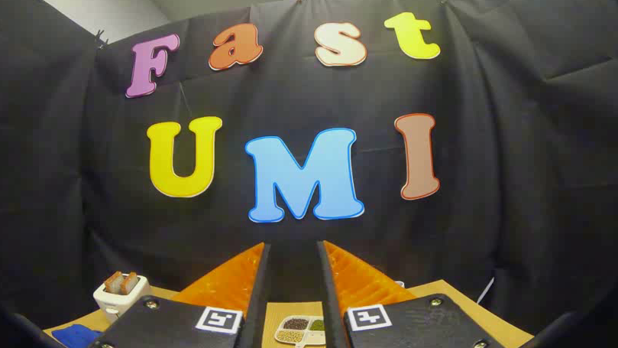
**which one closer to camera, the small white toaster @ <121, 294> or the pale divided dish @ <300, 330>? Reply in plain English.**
The nearer to the camera, of the small white toaster @ <121, 294> and the pale divided dish @ <300, 330>, is the small white toaster.

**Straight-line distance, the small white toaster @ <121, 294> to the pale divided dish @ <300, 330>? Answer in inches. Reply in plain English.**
The estimated distance from the pale divided dish @ <300, 330> to the small white toaster @ <121, 294> is 18.3 inches.

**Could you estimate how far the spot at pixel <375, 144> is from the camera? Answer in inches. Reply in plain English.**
The distance between the lens and the spot at pixel <375, 144> is 28.6 inches.

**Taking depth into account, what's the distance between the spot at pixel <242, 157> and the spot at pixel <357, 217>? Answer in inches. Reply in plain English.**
As the crow flies, the spot at pixel <242, 157> to the spot at pixel <357, 217> is 15.8 inches.

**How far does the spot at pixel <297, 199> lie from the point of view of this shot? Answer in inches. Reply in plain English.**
Judging by eye, the spot at pixel <297, 199> is 28.8 inches from the camera.

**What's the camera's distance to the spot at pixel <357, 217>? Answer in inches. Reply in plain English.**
The spot at pixel <357, 217> appears at a camera distance of 28.9 inches.

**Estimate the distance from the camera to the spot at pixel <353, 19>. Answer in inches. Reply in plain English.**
The spot at pixel <353, 19> sits 29.4 inches from the camera.

